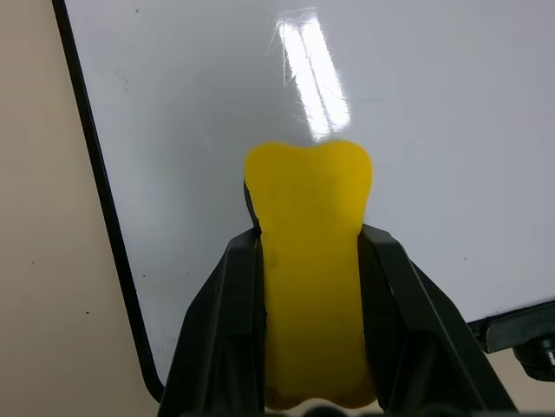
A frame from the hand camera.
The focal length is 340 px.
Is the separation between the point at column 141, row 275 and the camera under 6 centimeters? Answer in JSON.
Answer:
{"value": false}
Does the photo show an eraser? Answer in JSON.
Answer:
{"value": true}
